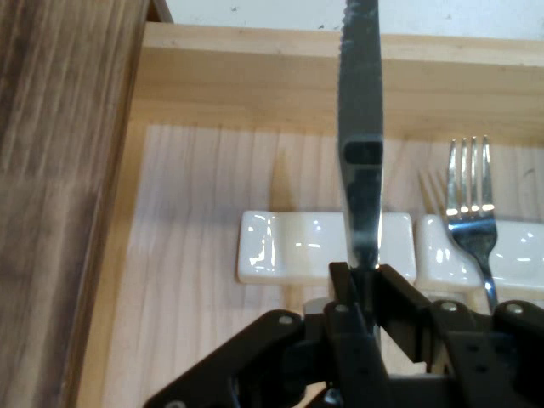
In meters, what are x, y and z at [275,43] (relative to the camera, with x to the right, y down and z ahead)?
(0.002, -0.086, 0.276)

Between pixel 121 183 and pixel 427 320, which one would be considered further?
pixel 121 183

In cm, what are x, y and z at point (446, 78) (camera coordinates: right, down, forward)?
(9.4, -6.8, 28.1)

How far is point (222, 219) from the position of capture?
0.337 metres

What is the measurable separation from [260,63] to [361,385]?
8.58 inches

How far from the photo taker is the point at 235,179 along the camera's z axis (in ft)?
1.132

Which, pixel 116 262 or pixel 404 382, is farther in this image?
pixel 116 262

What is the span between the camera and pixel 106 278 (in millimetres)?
329

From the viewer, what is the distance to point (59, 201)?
22.8 cm

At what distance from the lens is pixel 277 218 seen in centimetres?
31.7

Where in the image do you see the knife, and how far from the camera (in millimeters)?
(361,127), 167 millimeters

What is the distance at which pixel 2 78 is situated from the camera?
0.244 meters

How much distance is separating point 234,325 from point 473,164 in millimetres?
176

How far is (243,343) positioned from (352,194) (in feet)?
0.227

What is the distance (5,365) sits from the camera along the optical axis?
209 millimetres

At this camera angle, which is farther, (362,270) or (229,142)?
(229,142)

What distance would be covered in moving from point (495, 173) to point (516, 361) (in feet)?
0.744

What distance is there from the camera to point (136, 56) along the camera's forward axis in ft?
0.844
